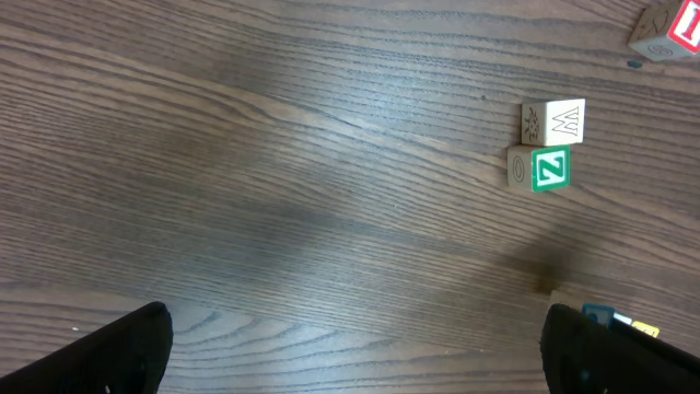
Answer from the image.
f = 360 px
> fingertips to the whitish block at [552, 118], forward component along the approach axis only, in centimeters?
That'd be 17.1 cm.
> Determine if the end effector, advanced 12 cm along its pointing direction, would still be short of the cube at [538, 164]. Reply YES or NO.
YES
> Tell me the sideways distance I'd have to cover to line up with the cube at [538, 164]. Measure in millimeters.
It's 131 mm right.
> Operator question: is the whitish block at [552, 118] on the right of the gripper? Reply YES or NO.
YES
